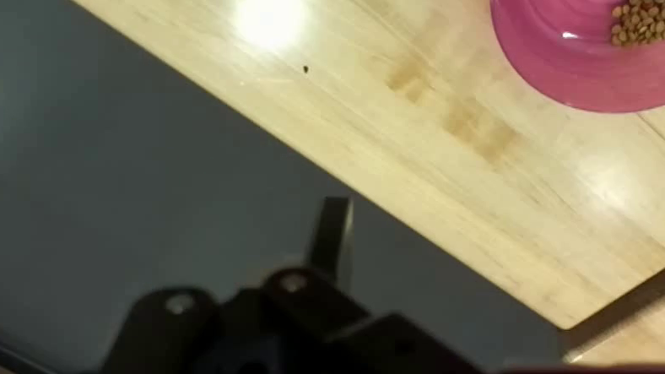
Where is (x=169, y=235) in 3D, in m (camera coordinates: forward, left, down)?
(1.819, 0.451, 0.133)

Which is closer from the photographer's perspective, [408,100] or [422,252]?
[408,100]

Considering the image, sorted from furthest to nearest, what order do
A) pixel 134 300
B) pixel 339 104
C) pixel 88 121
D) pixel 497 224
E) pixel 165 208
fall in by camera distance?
pixel 134 300
pixel 165 208
pixel 88 121
pixel 497 224
pixel 339 104

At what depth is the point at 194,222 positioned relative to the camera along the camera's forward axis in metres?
1.773

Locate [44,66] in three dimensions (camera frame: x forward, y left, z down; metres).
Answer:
(1.550, 0.675, -0.289)

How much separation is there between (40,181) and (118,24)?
1.577m

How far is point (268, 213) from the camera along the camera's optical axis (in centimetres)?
170.1

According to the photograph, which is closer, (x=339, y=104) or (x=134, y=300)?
(x=339, y=104)

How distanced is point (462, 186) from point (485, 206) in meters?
0.021

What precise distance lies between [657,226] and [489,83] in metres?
0.147

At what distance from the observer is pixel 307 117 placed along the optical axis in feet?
1.202

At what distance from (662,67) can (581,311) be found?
0.659ft

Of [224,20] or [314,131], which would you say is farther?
[314,131]

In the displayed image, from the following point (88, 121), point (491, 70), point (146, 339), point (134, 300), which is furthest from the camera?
point (134, 300)

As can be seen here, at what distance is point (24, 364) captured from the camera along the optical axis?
223.6 centimetres

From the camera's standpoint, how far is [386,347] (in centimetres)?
9.0

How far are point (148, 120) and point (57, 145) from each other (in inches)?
11.02

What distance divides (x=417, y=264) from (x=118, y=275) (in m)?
0.942

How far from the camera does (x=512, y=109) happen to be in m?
0.339

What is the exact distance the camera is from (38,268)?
1.996 meters

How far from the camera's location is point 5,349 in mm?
2238

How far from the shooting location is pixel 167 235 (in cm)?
182.0

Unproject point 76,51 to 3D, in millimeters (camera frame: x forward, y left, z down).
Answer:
(1507, 588, -316)
